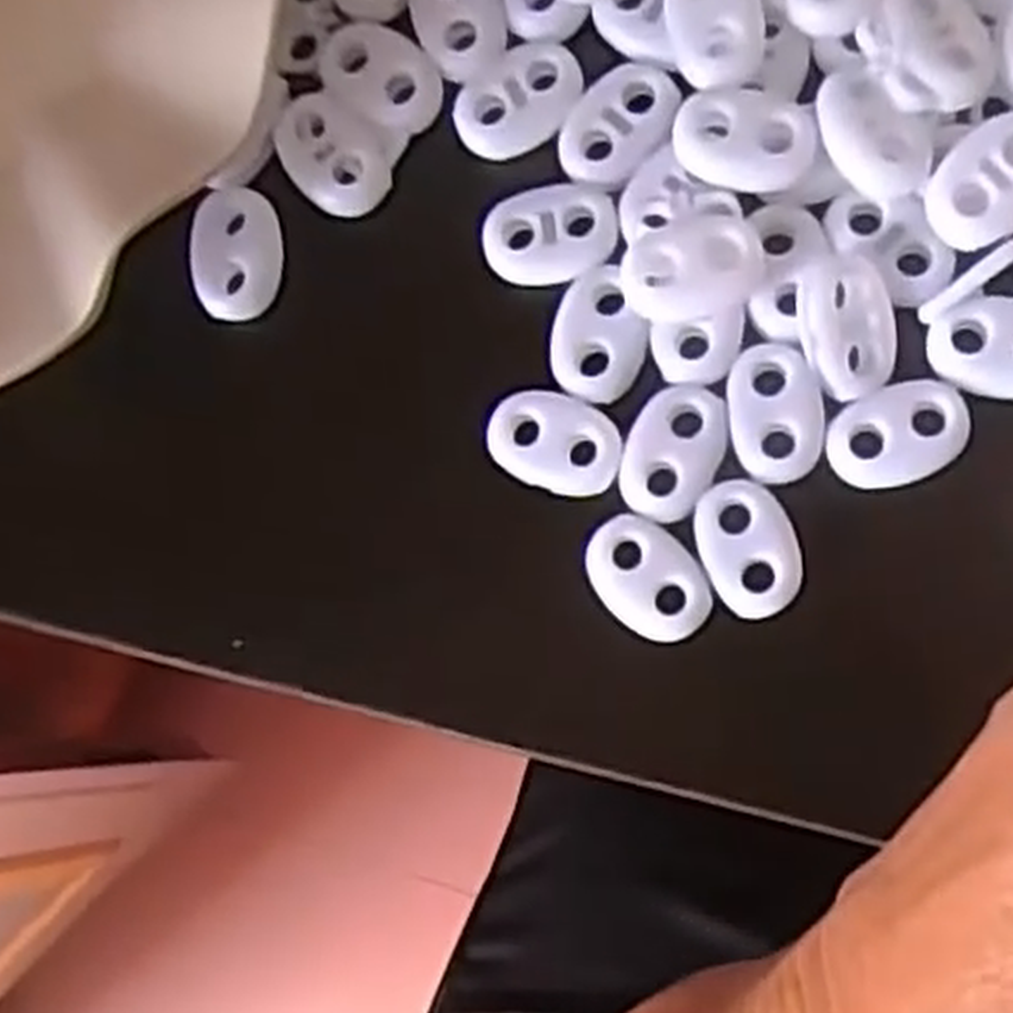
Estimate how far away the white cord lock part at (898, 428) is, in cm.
21.4
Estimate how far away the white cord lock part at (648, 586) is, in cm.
21.5
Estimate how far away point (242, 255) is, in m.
0.23
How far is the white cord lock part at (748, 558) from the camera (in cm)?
21.3
